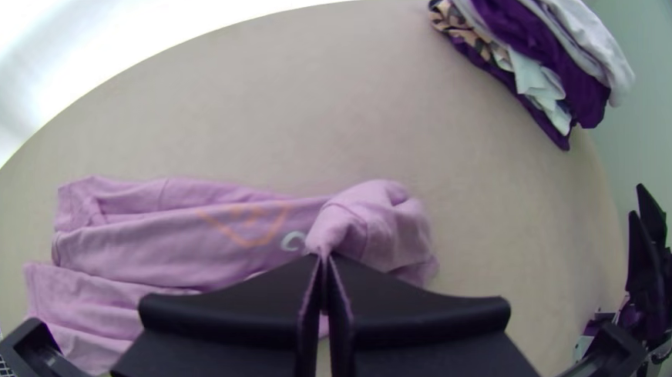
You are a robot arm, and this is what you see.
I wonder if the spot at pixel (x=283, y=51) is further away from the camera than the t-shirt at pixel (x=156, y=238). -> yes
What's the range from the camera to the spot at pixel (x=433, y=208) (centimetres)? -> 25.7
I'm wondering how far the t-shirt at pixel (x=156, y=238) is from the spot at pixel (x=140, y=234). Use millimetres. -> 17
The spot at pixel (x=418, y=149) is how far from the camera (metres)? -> 0.274
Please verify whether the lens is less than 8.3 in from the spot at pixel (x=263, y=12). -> no
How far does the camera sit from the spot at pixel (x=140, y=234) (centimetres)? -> 18.3
